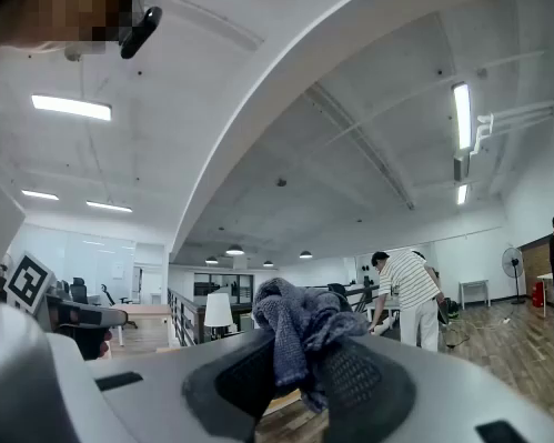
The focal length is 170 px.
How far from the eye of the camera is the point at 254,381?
2.45 inches

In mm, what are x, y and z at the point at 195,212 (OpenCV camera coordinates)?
(-1102, -135, 2243)

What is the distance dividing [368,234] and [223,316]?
5.37 m

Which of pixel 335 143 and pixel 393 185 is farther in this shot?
pixel 393 185

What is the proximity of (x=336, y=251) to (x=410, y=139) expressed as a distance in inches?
165.49

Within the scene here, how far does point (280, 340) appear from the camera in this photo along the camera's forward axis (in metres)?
0.08

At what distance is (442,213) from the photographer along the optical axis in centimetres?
353.4

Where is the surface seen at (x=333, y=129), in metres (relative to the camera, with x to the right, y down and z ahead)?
(0.838, -1.469, 2.409)

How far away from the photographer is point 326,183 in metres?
3.74

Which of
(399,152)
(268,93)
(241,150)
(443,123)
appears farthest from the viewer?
(399,152)

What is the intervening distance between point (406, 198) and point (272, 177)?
3.68m

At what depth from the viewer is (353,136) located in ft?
7.81

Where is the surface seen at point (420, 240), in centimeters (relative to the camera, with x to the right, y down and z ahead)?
(420.7, 45.5, 387.7)

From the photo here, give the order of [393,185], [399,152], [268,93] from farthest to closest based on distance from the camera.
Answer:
1. [393,185]
2. [399,152]
3. [268,93]

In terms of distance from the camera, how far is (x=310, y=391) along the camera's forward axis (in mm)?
70

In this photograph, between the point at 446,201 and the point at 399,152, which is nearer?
the point at 399,152

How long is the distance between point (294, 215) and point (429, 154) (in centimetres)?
385.9

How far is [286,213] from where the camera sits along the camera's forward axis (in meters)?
5.12

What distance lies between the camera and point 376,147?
99.45 inches

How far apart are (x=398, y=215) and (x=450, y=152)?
2.70 m

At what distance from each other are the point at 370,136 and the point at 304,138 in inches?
41.94

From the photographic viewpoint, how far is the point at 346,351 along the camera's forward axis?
0.204 feet

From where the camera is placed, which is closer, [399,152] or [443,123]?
[443,123]
